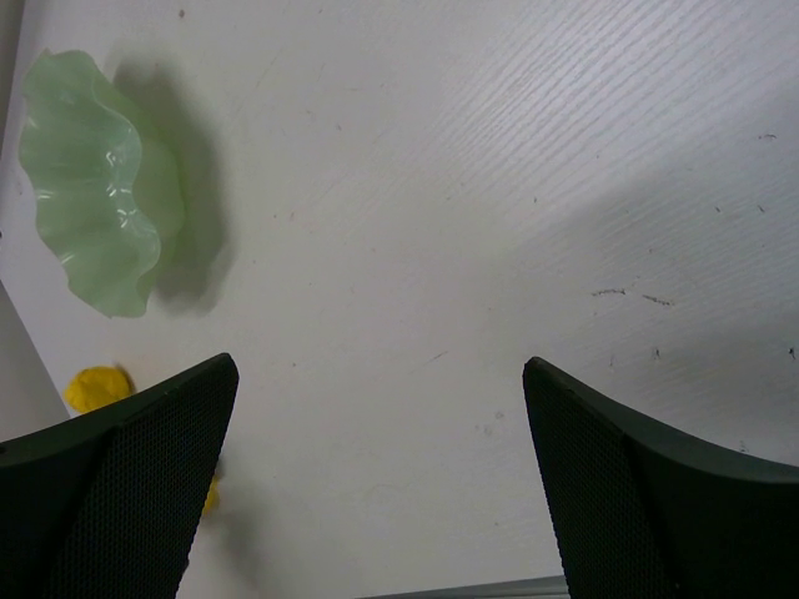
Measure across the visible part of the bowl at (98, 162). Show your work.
Real span ≈ 21.0 cm
Opposite edges: (70, 51), (136, 315)
Apparent span = √((136 − 70)² + (315 − 51)²) = 272 px
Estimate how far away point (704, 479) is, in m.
0.061
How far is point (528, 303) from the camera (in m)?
0.264
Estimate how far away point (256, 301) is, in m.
0.413
